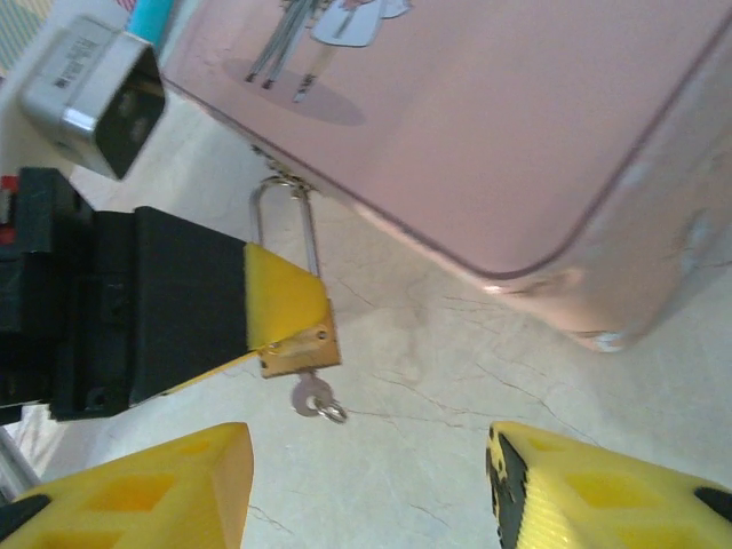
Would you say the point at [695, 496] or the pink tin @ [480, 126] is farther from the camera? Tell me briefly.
I think the pink tin @ [480, 126].
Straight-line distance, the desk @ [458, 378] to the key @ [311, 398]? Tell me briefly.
Roughly 0.059 m in a straight line.
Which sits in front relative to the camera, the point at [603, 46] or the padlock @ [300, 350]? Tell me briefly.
That would be the point at [603, 46].
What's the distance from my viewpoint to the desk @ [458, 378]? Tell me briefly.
Around 0.180 m.
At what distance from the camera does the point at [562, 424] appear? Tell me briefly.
The depth is 0.152 m.
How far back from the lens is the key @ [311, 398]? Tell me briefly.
Close to 0.173 m.
